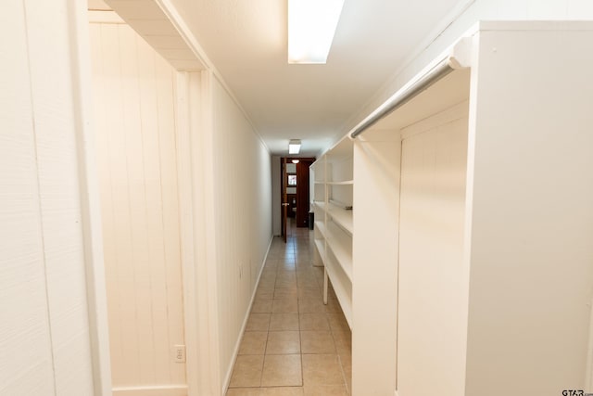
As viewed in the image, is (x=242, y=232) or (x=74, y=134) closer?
(x=74, y=134)

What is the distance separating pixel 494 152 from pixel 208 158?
4.71 feet

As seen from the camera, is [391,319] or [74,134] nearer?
[74,134]

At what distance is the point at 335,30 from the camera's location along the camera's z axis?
1.26 m

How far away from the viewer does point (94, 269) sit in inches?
24.9

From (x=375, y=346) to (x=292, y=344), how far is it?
1069mm

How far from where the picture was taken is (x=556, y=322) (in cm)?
57

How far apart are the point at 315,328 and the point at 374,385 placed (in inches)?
43.2

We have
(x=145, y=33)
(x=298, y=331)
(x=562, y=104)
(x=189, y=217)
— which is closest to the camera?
(x=562, y=104)

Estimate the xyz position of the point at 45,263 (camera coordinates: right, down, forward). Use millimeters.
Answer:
(-522, 137, 518)

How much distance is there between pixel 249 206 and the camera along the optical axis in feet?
10.4

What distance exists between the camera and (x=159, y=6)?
3.25 feet

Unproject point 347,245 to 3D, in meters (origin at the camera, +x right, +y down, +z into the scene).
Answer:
(0.61, 0.56, 2.94)

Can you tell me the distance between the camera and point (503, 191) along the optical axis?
1.85 feet

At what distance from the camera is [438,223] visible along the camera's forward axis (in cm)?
121

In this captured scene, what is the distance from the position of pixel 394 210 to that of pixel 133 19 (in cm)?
163

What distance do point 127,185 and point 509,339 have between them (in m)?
2.02

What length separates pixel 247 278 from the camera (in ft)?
9.58

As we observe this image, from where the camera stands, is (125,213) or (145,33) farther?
(125,213)

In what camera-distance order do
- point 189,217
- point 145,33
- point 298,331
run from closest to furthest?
1. point 145,33
2. point 189,217
3. point 298,331

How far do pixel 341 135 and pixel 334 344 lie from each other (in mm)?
2708

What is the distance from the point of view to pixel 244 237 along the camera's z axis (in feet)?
8.95

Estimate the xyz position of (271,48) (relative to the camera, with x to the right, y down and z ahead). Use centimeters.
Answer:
(-15, -87, 145)
